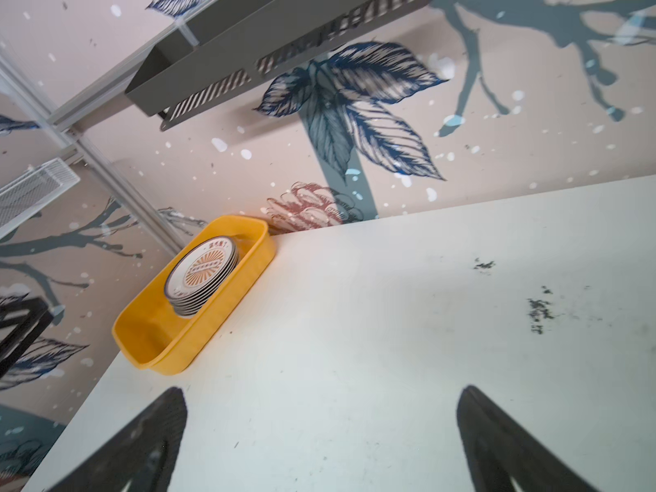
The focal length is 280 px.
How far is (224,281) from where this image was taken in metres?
0.53

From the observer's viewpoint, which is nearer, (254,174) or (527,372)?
(527,372)

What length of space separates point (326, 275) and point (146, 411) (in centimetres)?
46.2

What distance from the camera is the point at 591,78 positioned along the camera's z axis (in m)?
0.37

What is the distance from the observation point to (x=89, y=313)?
2.151 ft

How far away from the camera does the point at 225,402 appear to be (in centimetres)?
44.1

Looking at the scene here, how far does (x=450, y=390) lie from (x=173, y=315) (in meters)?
0.60

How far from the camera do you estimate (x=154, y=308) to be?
659mm

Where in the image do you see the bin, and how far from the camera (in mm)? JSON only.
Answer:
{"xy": [143, 336], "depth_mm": 603}

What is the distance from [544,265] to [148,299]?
779 mm

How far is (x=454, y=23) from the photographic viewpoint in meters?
0.37

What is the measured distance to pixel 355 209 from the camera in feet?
2.01

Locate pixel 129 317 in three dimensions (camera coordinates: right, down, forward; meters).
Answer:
(-0.450, 0.152, 0.618)

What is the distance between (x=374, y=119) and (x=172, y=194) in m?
0.56

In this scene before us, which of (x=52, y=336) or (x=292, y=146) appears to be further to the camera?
(x=52, y=336)

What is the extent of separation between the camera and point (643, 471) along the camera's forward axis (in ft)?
0.77

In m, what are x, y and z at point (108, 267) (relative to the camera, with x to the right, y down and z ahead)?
(-0.566, 0.051, 0.699)

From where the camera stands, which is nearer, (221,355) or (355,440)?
(355,440)
